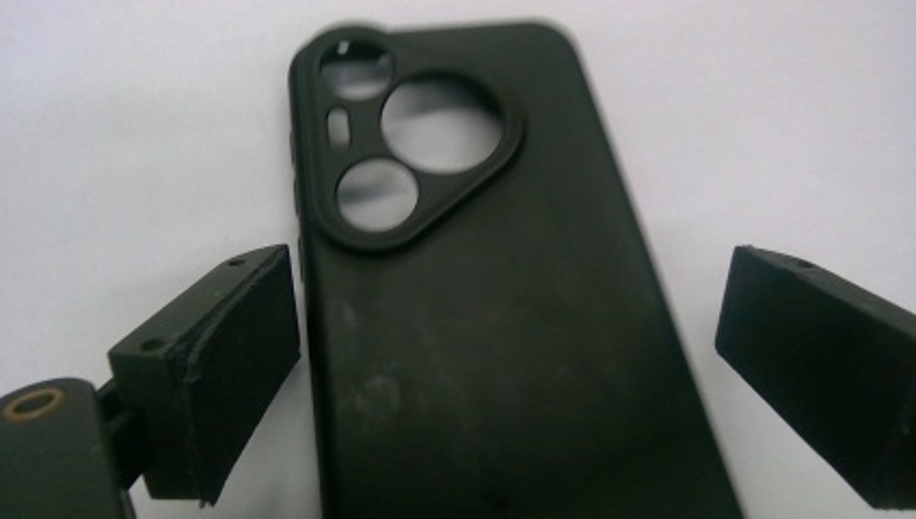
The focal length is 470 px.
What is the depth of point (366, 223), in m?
0.110
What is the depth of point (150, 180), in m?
0.113
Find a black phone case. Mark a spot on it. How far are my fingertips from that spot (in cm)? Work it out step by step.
Where the fingertips would meet: pixel (499, 268), depth ≈ 11.2 cm
Black phone case: pixel (510, 407), depth ≈ 9.1 cm
Ahead = object depth - fingertip depth = 9.1 - 11.2 = -2.1 cm
Right of the fingertips ≈ 0.0 cm
Down from the fingertips ≈ 2.7 cm
Total distance = √(ahead² + right² + down²) = √((-2.1)² + 0.0² + 2.7²) = 3.4 cm
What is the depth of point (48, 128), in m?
0.116
